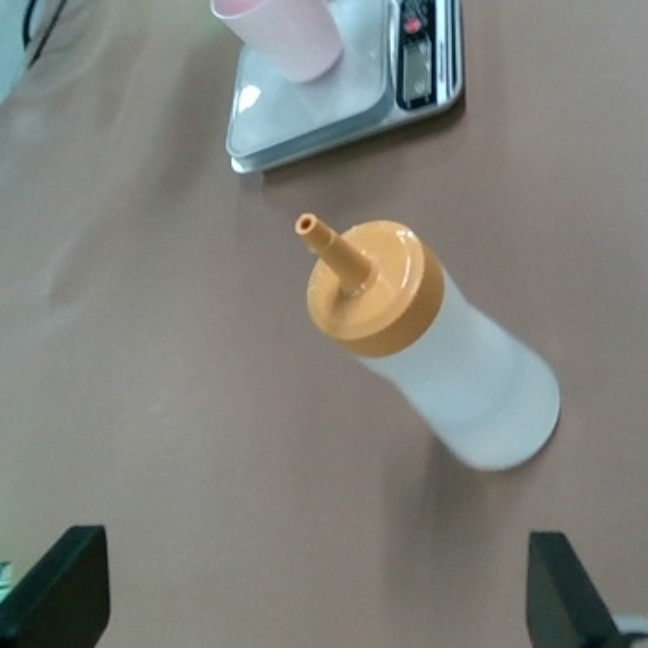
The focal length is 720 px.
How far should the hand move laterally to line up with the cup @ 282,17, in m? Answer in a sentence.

The arm's lateral step to align the jaws with the cup @ 282,17 is 0.049 m to the left.

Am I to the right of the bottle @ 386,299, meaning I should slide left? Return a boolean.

False

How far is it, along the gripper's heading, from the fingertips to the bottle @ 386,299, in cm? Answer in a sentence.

Only counting the approach direction, the bottle @ 386,299 is forward of the fingertip plane by 10.8 cm.

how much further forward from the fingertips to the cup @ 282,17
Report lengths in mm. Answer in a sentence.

In the pointing direction, the distance still to close between the jaws and the cup @ 282,17 is 371 mm.

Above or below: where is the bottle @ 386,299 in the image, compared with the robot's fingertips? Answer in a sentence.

In the image, the bottle @ 386,299 is above the robot's fingertips.

